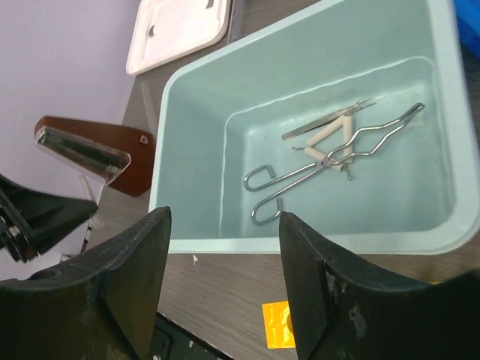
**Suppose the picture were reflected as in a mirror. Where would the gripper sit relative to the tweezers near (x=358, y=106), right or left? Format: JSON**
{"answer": "right"}

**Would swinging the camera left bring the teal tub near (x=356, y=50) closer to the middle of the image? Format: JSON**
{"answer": "no"}

